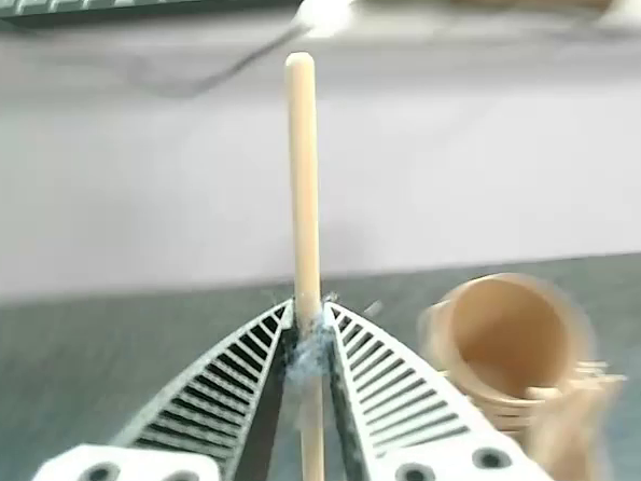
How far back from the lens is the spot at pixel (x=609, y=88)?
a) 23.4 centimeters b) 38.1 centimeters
b) 38.1 centimeters
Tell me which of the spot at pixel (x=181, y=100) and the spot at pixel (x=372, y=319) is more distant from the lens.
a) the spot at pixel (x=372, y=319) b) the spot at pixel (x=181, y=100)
a) the spot at pixel (x=372, y=319)
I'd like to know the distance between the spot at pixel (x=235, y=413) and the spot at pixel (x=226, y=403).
0.3 centimeters
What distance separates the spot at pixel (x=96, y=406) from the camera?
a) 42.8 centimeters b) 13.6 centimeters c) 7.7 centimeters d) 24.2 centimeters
a) 42.8 centimeters
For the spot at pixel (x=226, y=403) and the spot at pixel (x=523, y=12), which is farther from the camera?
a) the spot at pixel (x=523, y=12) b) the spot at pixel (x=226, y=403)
a) the spot at pixel (x=523, y=12)
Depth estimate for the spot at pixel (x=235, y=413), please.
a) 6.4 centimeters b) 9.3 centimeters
b) 9.3 centimeters
